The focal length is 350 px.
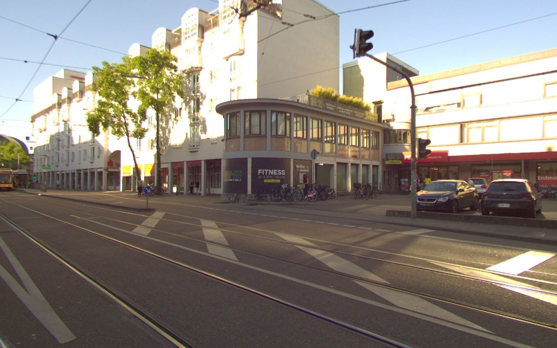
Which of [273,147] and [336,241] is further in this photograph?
[273,147]

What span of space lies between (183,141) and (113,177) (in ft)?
76.1

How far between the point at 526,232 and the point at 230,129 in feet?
57.4

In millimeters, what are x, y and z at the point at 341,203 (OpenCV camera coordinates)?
(5145, 2361, 28562)

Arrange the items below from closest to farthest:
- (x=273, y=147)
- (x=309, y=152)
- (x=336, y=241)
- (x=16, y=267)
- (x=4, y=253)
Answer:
(x=16, y=267)
(x=4, y=253)
(x=336, y=241)
(x=273, y=147)
(x=309, y=152)

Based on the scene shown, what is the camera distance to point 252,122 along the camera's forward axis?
23.2 metres

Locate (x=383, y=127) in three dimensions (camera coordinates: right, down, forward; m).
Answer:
(10.63, -4.61, 35.46)

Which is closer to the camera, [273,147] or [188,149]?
[273,147]

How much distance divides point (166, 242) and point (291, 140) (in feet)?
41.5

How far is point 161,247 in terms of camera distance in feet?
38.7

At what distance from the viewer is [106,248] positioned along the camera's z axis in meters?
11.7

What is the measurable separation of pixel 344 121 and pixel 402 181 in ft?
31.6

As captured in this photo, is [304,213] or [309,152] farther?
[309,152]

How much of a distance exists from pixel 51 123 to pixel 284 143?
68.8 metres

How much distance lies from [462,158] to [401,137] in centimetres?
549

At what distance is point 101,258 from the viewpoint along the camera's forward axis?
9.97 m

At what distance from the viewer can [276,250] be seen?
11.7m

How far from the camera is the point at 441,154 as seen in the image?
31.8 metres

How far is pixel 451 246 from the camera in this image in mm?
11834

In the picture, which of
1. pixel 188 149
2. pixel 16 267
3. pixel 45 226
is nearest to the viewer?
pixel 16 267

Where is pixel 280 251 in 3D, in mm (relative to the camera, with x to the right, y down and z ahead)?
(61, 2445, 11487)

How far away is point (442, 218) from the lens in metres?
14.2

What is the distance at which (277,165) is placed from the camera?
2331 centimetres
